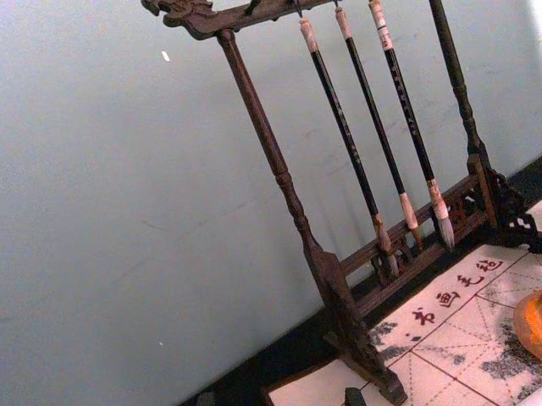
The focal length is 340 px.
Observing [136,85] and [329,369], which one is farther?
[136,85]

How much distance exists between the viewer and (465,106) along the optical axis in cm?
31.6

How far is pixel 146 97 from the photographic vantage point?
1.093 feet

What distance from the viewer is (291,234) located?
1.376 ft

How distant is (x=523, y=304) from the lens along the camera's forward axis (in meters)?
0.239

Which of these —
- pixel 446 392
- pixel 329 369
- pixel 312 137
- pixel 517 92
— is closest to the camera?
pixel 446 392

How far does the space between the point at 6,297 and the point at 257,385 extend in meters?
0.258

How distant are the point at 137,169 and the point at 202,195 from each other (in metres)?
0.073

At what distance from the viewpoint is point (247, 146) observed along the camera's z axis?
37.9 cm

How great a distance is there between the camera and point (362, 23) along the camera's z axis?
40.0 cm

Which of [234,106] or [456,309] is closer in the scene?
[456,309]

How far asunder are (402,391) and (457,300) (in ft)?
0.307

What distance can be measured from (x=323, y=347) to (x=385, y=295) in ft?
0.304

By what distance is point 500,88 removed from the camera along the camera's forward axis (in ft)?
1.642

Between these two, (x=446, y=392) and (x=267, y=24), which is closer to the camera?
(x=446, y=392)

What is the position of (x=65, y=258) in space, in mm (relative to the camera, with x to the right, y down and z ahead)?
(-210, 61, 335)

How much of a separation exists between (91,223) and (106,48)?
172mm

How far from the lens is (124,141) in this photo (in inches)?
13.16

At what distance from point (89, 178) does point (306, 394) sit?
0.285 m

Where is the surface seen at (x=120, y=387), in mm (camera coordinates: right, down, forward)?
(-173, 216, 376)

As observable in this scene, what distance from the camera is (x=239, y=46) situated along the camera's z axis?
35.5 centimetres

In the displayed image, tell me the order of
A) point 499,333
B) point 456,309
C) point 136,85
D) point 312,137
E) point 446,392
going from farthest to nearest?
point 312,137
point 136,85
point 456,309
point 499,333
point 446,392

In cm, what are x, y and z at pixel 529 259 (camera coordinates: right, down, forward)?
(22.1, 5.3, 28.4)
